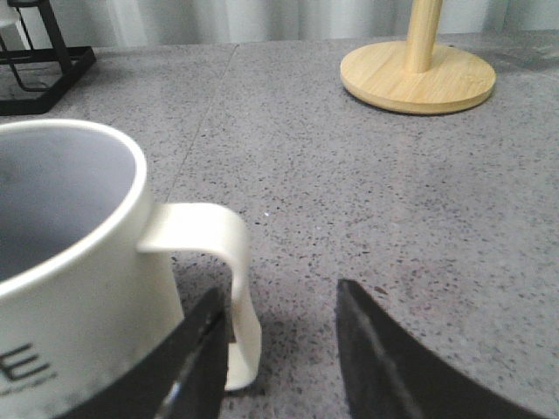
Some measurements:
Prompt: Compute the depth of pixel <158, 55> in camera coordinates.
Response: Maybe 469 millimetres.

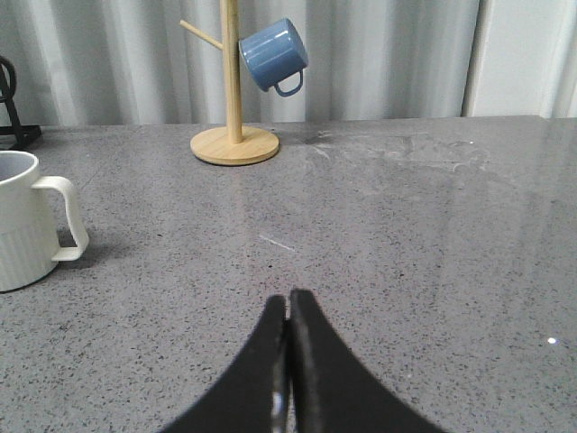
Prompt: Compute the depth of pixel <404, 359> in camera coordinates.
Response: Maybe 300 millimetres.

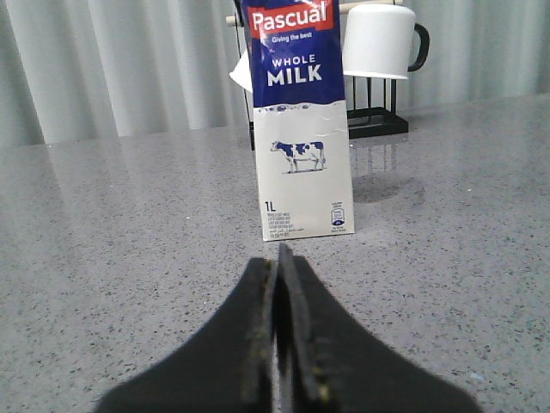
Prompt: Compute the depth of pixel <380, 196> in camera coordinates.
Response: Maybe 403 millimetres.

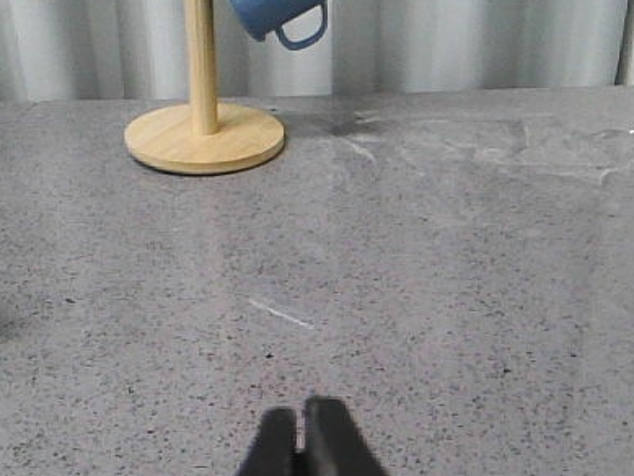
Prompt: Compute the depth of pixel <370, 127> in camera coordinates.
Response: Maybe 684 millimetres.

